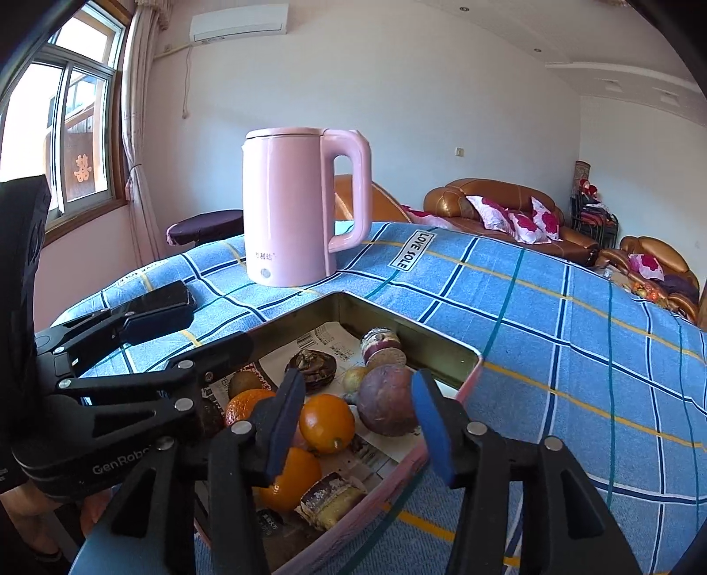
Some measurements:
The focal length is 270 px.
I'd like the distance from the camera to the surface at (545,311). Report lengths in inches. 10.9 in, roughly.
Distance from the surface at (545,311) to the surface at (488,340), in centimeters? approx 10.2 cm
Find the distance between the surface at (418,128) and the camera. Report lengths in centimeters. 208.5 cm.
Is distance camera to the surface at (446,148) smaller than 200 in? yes
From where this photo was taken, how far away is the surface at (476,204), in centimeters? Somewhere near 206.8 cm.
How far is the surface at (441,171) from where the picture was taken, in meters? About 2.346 m from the camera.
